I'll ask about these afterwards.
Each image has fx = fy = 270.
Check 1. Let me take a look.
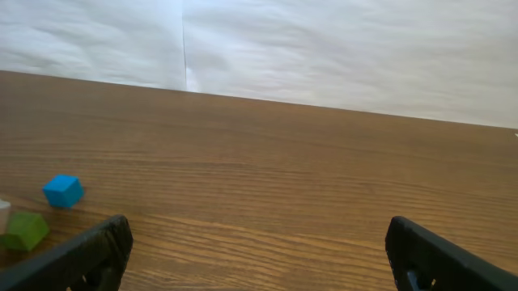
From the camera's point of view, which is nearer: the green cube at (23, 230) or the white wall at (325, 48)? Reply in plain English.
The green cube is closest.
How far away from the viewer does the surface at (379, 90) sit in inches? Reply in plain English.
Its depth is about 23.6 inches.
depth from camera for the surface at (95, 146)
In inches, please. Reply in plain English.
Depth: 16.8 inches.
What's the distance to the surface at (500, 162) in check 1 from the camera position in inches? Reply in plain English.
Around 19.2 inches.
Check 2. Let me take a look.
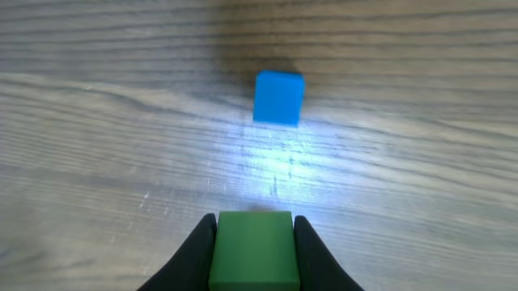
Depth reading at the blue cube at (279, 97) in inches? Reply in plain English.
It's roughly 5.9 inches from the lens.
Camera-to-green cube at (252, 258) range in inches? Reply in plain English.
About 3.1 inches.
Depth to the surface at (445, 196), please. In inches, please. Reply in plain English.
7.3 inches or so.
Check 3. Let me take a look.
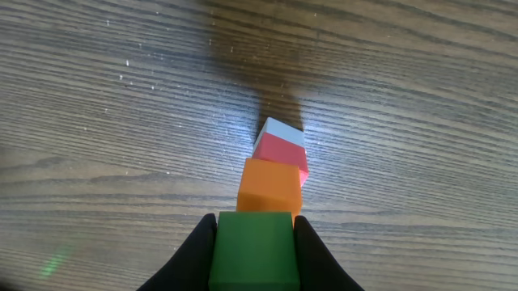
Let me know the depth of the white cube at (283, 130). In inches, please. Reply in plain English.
Looks like 6.3 inches.
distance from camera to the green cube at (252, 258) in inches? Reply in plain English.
Roughly 3.1 inches from the viewpoint.
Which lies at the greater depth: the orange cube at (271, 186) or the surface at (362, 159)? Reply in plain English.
The surface at (362, 159) is the more distant one.
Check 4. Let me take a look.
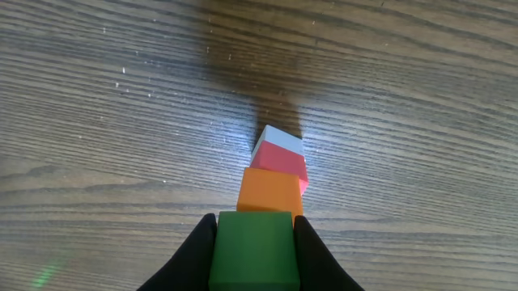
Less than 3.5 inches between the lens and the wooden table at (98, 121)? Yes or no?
No
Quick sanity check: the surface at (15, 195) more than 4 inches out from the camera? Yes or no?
Yes
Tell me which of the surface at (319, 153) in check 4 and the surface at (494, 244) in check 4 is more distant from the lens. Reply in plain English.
The surface at (494, 244) in check 4.
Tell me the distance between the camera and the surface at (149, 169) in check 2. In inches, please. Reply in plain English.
7.9 inches from the camera.
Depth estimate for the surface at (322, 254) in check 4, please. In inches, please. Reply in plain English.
About 2.8 inches from the camera.
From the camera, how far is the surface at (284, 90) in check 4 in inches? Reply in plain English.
Maybe 6.2 inches.
